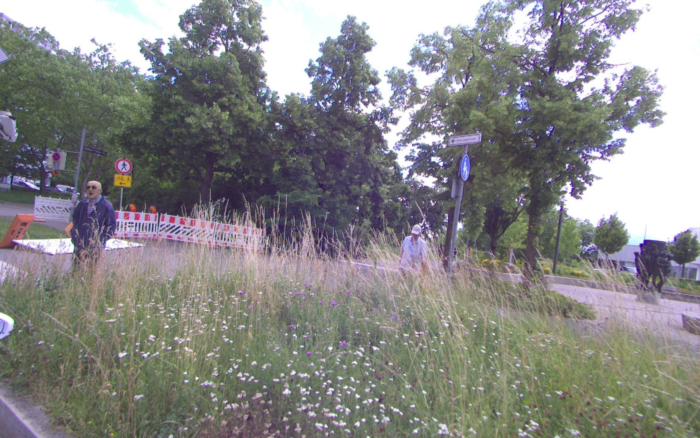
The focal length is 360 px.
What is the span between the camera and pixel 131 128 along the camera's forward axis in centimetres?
1507

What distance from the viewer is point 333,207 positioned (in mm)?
17541

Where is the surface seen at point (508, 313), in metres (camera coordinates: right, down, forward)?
(2.42, 1.26, 5.57)

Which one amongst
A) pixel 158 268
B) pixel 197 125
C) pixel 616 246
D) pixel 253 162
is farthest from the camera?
pixel 616 246

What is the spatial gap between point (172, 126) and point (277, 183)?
5.02 meters

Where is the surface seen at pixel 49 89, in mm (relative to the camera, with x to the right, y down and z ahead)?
(-24222, -10719, 28821)

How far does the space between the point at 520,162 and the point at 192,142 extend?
12729mm

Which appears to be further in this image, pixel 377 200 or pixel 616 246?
pixel 616 246

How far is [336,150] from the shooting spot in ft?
57.6

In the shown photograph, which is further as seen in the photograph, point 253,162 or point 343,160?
point 343,160

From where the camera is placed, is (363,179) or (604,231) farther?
(604,231)

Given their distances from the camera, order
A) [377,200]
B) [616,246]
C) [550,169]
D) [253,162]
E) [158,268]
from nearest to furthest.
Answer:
[158,268], [550,169], [253,162], [377,200], [616,246]

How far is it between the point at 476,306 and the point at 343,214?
12.7 metres

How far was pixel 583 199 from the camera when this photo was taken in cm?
1237

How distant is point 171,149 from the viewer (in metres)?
17.7

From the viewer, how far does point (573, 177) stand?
40.0 feet

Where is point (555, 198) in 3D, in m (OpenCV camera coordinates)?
(6.20, -0.90, 10.95)

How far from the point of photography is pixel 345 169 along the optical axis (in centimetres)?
1824

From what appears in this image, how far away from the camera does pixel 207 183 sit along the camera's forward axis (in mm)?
17874

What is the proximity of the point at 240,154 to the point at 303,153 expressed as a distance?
9.57ft

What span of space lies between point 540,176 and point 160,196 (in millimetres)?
18374

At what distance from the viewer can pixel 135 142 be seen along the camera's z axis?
49.4 ft

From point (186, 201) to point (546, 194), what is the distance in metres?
15.7
